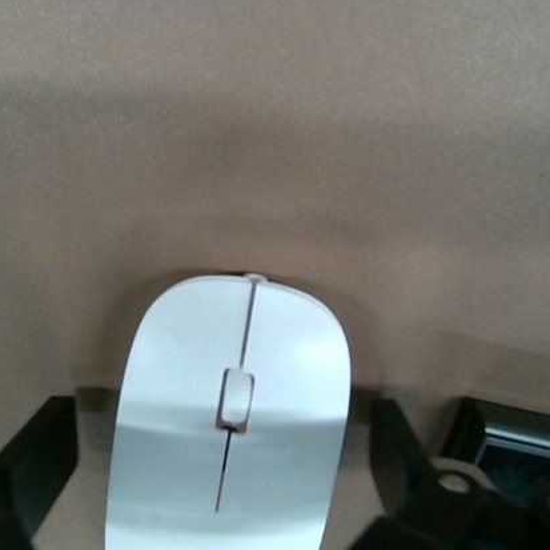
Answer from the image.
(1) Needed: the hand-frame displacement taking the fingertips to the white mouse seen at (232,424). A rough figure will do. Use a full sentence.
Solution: The end effector reaches the white mouse seen at (232,424) with its fingertips after moving 0.00 m right, 0.02 m up and 0.04 m back.
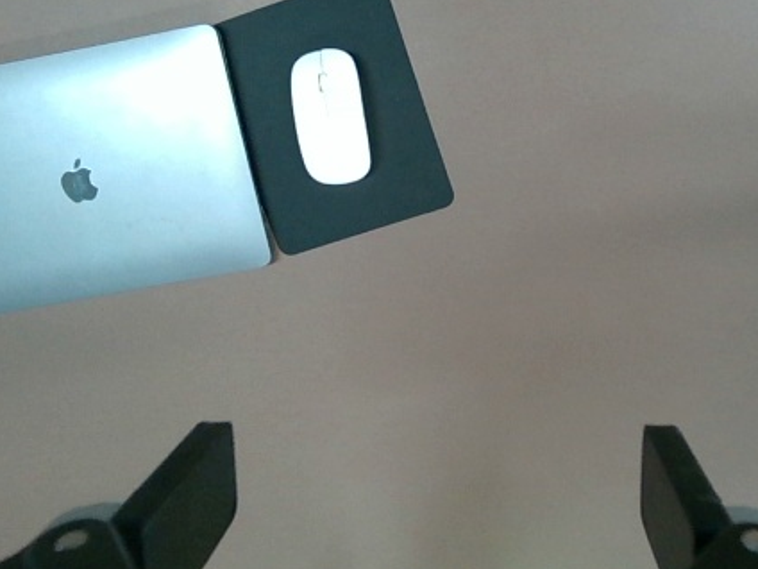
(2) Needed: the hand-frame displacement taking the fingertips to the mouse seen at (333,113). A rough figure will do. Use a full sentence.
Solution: The end effector reaches the mouse seen at (333,113) with its fingertips after moving 0.11 m left, 0.10 m up and 0.42 m forward.
